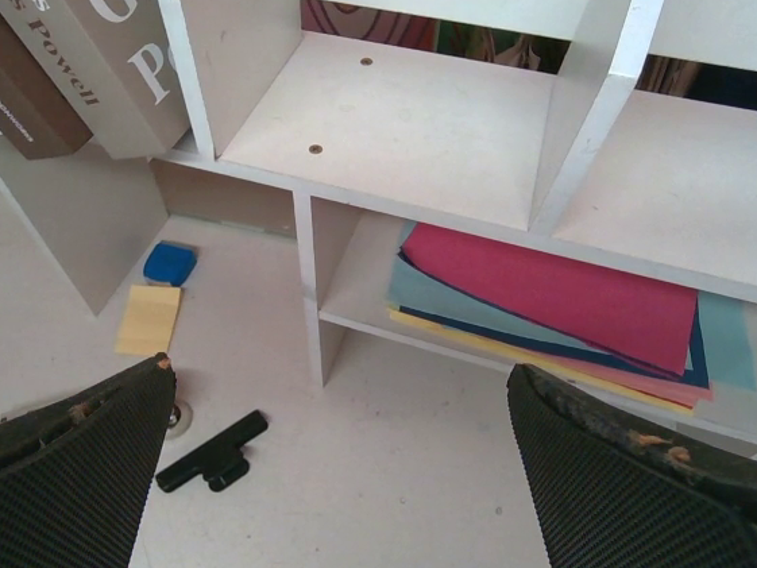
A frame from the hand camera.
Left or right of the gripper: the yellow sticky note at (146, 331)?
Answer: Left
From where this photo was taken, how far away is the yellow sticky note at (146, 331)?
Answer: 0.524 metres
